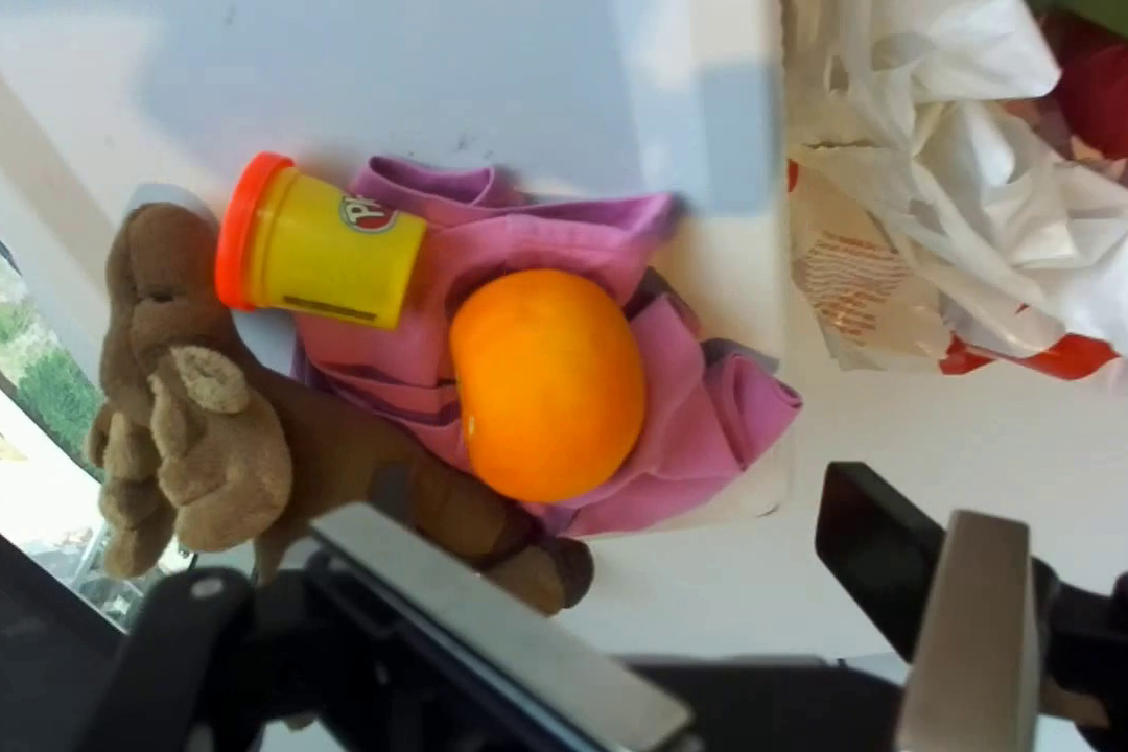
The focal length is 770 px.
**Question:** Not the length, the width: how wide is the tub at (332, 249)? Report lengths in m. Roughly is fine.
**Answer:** It's about 0.04 m across.

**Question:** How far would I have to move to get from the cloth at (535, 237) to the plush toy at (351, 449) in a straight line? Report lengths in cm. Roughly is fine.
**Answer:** 9 cm

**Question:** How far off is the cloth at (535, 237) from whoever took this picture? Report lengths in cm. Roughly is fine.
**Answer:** It's 25 cm away.

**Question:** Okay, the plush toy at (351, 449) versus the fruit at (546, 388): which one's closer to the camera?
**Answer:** Pretty sure it's the fruit.

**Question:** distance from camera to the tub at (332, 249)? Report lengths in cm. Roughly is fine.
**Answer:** About 23 cm.

